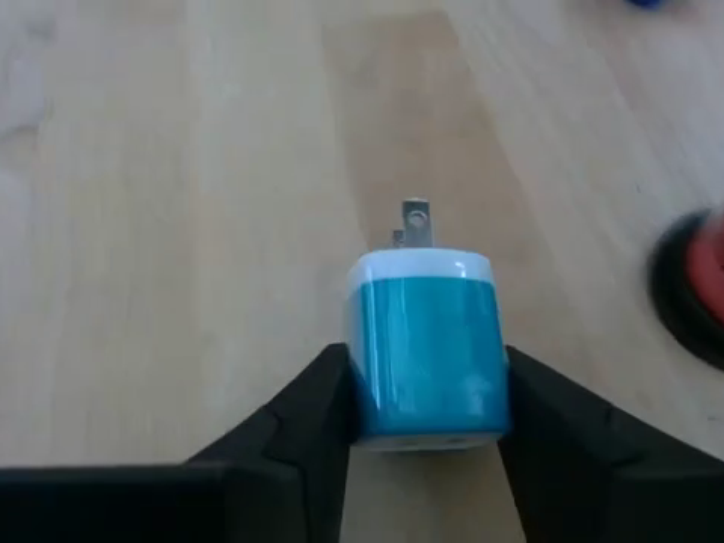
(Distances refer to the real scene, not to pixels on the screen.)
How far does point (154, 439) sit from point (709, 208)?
0.509 feet

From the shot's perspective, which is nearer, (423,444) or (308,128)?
(423,444)

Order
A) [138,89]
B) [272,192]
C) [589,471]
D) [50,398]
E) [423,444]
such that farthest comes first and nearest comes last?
[138,89]
[272,192]
[50,398]
[423,444]
[589,471]

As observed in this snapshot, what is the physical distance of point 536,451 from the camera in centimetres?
7.8

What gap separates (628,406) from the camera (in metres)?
0.11

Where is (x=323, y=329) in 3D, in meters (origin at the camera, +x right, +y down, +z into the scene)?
(-0.009, 0.014, 0.120)

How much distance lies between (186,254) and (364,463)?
71 millimetres

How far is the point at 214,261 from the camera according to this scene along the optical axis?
130 mm

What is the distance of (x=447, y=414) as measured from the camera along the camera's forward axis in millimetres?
77

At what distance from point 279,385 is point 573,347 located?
0.231 feet

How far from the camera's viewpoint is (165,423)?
110 mm

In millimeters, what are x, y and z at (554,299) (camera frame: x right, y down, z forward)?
(49, 7, 122)

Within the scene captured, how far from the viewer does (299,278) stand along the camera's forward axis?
0.13 metres

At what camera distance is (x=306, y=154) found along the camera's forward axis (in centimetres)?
14.6

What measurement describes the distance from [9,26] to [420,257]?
185 mm

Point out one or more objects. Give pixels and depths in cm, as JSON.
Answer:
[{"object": "teal charger plug", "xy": [426, 359], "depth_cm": 7.9}]

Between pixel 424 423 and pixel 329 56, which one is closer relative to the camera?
pixel 424 423

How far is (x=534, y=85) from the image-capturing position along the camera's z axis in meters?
0.16
